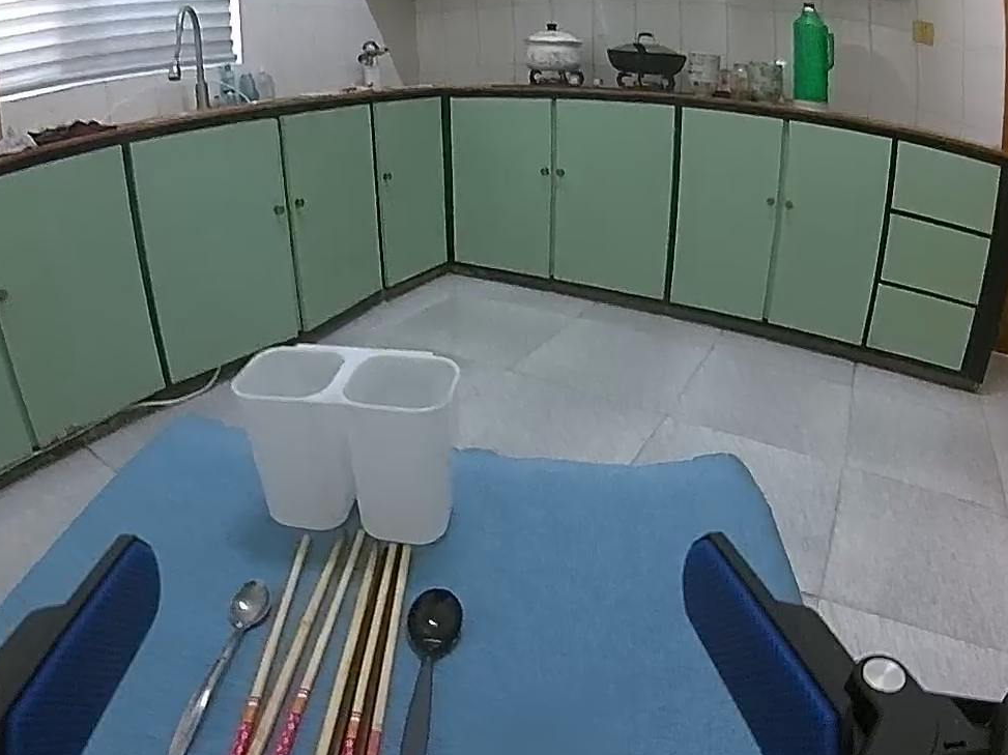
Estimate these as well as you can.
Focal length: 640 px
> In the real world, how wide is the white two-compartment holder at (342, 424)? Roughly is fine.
Approximately 14 cm.
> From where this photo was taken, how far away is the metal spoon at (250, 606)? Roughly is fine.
Approximately 39 cm.
